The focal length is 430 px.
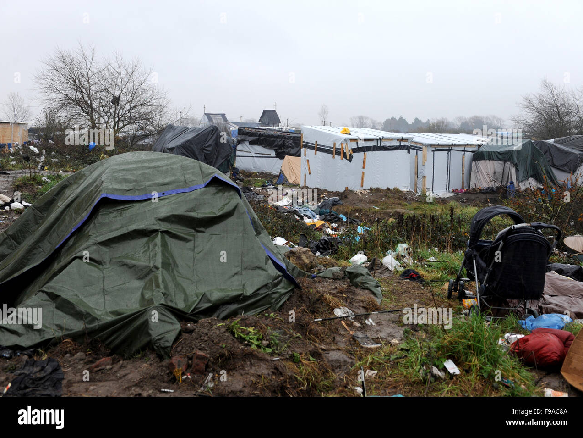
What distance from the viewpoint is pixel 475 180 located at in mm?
22146

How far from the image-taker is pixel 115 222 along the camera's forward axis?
488 cm

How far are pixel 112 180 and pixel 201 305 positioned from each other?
199 cm

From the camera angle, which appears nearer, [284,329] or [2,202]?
[284,329]

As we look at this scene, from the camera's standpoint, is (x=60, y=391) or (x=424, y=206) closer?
(x=60, y=391)

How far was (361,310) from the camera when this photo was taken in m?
5.60

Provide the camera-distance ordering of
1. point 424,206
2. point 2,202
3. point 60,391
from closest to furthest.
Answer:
point 60,391 < point 2,202 < point 424,206

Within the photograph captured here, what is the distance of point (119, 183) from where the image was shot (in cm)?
520

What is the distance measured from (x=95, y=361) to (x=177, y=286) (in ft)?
3.34

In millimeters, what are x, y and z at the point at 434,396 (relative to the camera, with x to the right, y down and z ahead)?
(1218, 1505, 3651)

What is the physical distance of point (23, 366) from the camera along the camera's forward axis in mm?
3619

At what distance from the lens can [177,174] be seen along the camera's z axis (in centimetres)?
556

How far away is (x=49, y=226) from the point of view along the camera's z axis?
526 centimetres

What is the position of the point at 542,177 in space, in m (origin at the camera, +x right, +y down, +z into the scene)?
(10.96, -1.80, 18.80)

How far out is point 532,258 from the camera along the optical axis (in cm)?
489

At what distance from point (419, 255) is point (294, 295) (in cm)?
390

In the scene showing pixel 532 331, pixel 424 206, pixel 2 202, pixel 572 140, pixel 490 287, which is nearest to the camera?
pixel 532 331

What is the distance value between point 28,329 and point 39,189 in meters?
10.5

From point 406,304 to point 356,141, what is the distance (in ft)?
42.6

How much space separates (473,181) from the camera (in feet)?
72.9

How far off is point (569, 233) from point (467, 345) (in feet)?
22.6

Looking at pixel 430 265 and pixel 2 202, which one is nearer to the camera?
pixel 430 265

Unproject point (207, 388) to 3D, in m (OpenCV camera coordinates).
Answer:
(-0.68, 1.37, 3.49)
